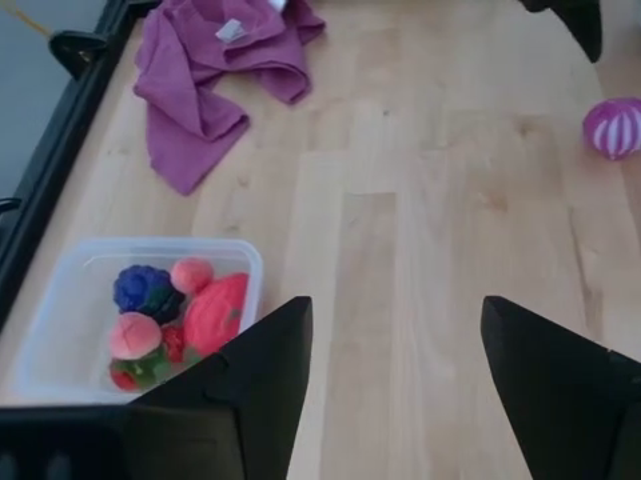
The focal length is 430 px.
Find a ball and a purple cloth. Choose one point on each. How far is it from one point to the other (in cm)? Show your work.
Ball: pixel (622, 120), depth: about 32.4 cm
Purple cloth: pixel (184, 59), depth: about 47.3 cm
Difference in the image plane: about 40.8 cm
Depth difference = 47.3 - 32.4 = 14.9 cm
Straight-line distance = sqrt(difference in the image plane^2 + depth difference^2) = sqrt(40.8^2 + 14.9^2) = 43.4 cm
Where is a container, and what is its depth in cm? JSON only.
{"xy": [62, 362], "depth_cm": 32.9}
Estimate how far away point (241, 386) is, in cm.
6.2
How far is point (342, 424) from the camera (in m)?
0.30
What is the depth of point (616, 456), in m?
0.06
